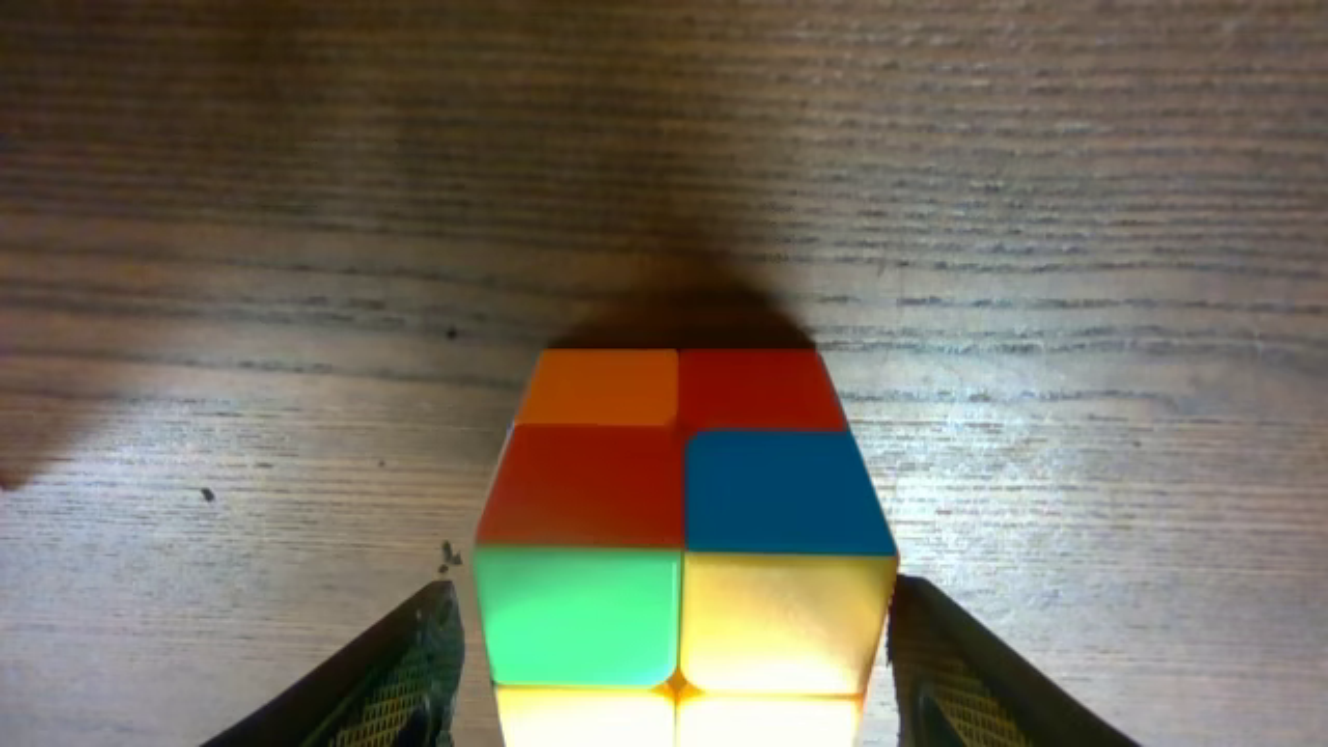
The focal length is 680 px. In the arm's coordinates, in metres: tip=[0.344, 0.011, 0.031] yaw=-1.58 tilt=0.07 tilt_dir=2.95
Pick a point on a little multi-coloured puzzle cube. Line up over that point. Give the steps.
Little multi-coloured puzzle cube: at (689, 559)
Going straight down, the gripper lands at: (656, 618)
Offset right in the image ≈ 0.004 m
Offset up in the image ≈ 0.018 m
Image right, in the arm's axes = (cos(yaw), sin(yaw)) = (cos(-1.58), sin(-1.58)) = (-0.009, -1.000)
Image up, in the arm's axes = (-sin(yaw), cos(yaw)) = (1.000, -0.009)
Move = offset right × image right + offset up × image up = 0.004 × (-0.009, -1.000) + 0.018 × (1.000, -0.009) = (0.018, -0.004) m
New position = tip + move = (0.344, 0.011) + (0.018, -0.004) = (0.362, 0.007) m
Length of the move = √(0.018² + (-0.004)²) = 0.018 m
Lined up already (within 0.02 m)? 0.018 < 0.02, so yes
